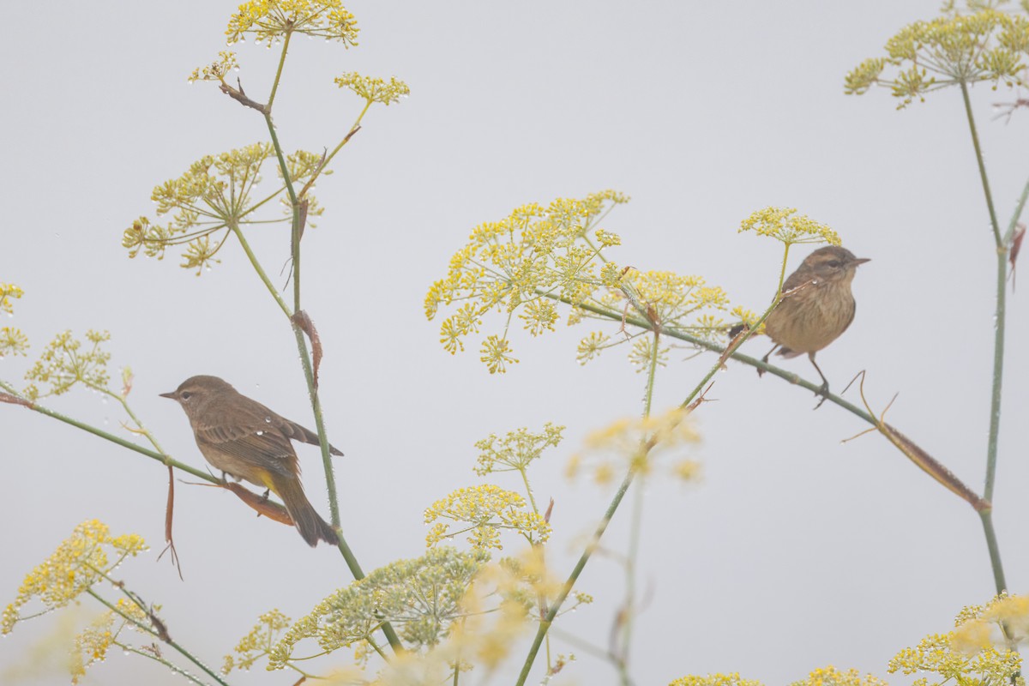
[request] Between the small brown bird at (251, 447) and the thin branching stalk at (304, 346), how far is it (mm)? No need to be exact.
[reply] Around 238mm
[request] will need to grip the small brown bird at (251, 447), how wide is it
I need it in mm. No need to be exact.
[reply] Around 56mm
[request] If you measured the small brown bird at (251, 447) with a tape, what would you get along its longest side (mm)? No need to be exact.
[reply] Around 150mm
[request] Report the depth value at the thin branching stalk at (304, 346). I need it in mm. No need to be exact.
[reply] Around 837mm
